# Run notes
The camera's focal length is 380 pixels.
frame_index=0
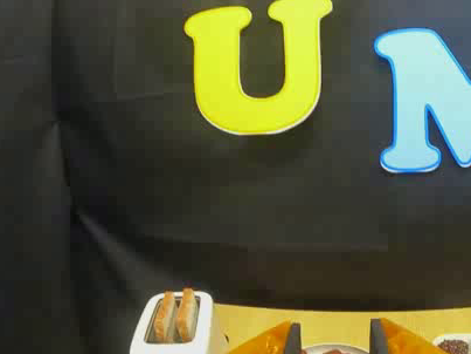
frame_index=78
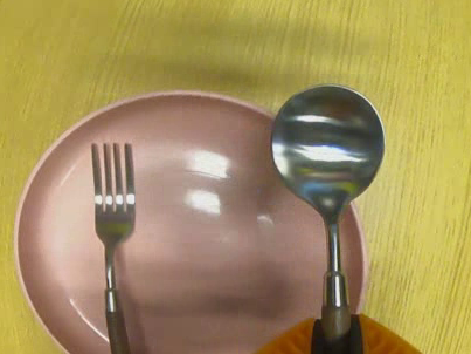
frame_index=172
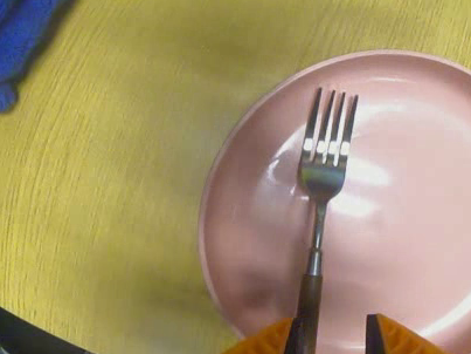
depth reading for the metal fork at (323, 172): 205 millimetres.
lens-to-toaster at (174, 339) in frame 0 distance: 518 millimetres.
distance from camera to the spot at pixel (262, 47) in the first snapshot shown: 713 millimetres.
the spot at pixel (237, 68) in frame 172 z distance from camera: 220 millimetres.
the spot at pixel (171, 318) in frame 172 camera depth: 225 millimetres.
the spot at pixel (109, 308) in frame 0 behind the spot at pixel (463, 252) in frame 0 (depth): 329 millimetres.
